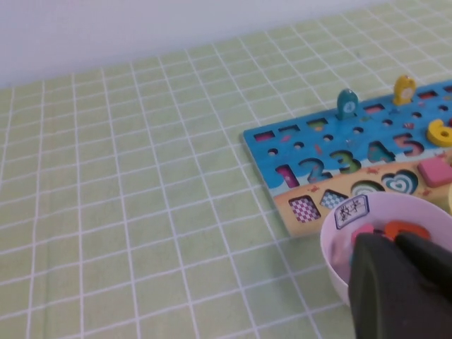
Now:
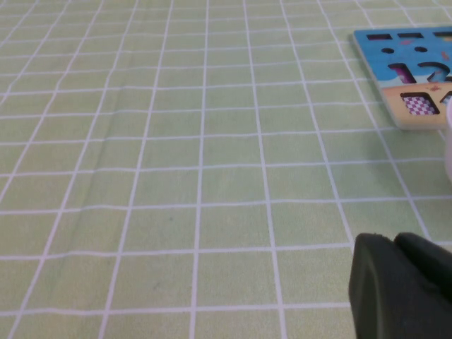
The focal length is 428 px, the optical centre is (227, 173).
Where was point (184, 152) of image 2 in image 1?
[120, 304]
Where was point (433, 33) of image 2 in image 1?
[307, 123]
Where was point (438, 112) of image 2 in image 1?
[319, 215]
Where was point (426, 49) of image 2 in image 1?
[303, 144]
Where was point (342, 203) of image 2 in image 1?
[259, 330]
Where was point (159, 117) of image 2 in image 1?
[90, 267]
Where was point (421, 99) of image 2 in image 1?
[305, 201]
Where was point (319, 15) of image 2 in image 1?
[212, 114]
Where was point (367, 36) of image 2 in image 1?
[254, 136]
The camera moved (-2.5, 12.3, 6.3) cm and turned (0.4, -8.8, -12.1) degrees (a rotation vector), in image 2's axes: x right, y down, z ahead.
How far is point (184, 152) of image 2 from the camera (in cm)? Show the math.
In image 1: (120, 304)
Lens distortion: small
With the camera's turn undone = (120, 304) rotated by (-0.4, 8.8, 12.1) degrees = (163, 285)
Shift in y = 285 - 152 = 133 px
Pixels from centre = 285 - 173 = 112 px
Depth = (focal length * move down - pixels from centre * move ahead) / shift = (428 * 12.3 - 112 * 6.3) / 133 = (5264.4 - 705.6) / 133 = 4558.8 / 133 = 34.3 cm
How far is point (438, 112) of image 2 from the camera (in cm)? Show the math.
In image 1: (319, 215)
Lens distortion: small
With the camera's turn undone = (319, 215) rotated by (-0.4, 8.8, 12.1) degrees = (378, 246)
Shift in y = 246 - 112 = 134 px
Pixels from centre = 246 - 173 = 73 px
Depth = (focal length * move down - pixels from centre * move ahead) / shift = (428 * 12.3 - 73 * 6.3) / 134 = (5264.4 - 459.9) / 134 = 4804.5 / 134 = 35.9 cm
